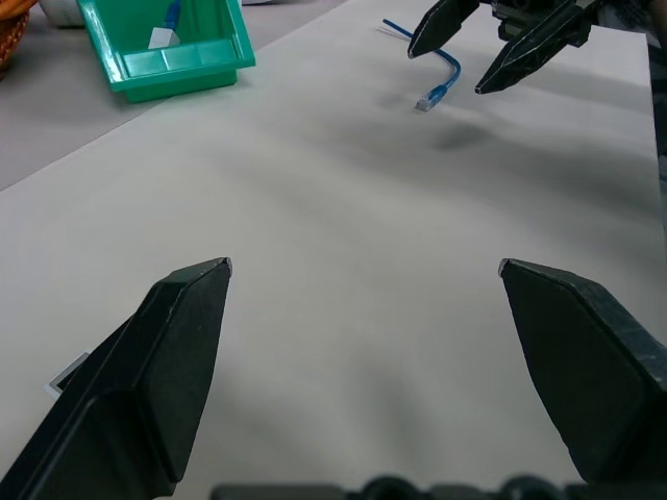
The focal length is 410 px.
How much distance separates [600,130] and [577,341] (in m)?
0.35

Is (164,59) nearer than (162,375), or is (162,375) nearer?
(162,375)

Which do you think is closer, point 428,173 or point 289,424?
point 289,424

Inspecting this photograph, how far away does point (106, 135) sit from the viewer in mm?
317

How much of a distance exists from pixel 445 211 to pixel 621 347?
0.21 meters

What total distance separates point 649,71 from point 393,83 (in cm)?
29.2

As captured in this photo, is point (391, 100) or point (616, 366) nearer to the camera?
point (616, 366)

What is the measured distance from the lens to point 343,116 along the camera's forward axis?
13.63 inches

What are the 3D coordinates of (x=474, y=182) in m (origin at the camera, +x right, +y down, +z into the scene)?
(0.099, -0.048, 0.287)

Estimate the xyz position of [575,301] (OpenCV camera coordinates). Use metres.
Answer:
(0.045, 0.009, 0.075)

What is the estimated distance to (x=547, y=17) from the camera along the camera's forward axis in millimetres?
237

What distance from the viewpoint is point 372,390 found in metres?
0.18

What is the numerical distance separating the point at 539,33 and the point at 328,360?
21.9cm

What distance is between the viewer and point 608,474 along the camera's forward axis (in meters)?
0.07

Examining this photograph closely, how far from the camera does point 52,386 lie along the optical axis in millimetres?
174

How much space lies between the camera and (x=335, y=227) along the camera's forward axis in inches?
9.84

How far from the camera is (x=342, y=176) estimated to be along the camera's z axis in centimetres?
28.7
